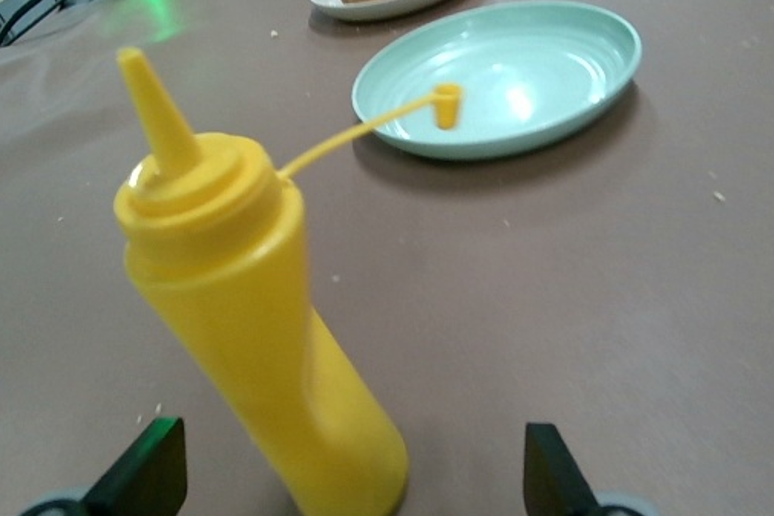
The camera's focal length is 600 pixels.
how far sideways is the plate seen at (540, 68) from the tool tip
Answer in cm. right: 11.6 centimeters
how far sideways is the yellow squeeze bottle seen at (209, 218) from the tool tip
Answer in cm. left: 3.0 centimeters
